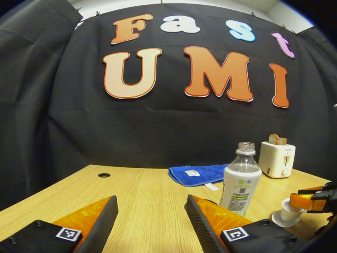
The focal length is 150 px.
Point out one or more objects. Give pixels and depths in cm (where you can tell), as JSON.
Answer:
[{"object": "wooden table", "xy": [142, 241], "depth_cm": 18.2}, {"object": "capless clear bottle", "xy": [242, 177]}, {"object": "white teacup", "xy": [288, 214]}]

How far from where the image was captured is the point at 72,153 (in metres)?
0.697

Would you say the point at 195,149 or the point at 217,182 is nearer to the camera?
the point at 217,182

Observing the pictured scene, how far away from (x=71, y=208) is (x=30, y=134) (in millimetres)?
616

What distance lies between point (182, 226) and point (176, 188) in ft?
0.708

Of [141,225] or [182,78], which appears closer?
[141,225]

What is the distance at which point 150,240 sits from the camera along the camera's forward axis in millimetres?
189

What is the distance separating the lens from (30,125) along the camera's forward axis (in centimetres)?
51.8

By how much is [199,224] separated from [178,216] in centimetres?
24.4

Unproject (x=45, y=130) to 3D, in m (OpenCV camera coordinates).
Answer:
(-0.761, 0.008, 0.648)

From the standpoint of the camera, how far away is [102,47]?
2.279 ft

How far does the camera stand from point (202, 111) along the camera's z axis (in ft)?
2.277

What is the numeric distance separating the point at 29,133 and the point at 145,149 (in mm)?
681

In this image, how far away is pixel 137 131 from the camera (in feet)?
2.293

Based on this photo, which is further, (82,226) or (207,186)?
(207,186)

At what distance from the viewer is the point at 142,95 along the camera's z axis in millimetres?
691

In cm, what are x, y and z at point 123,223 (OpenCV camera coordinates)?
(-9.4, 24.4, 23.8)

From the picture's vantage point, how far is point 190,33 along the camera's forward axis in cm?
67.7
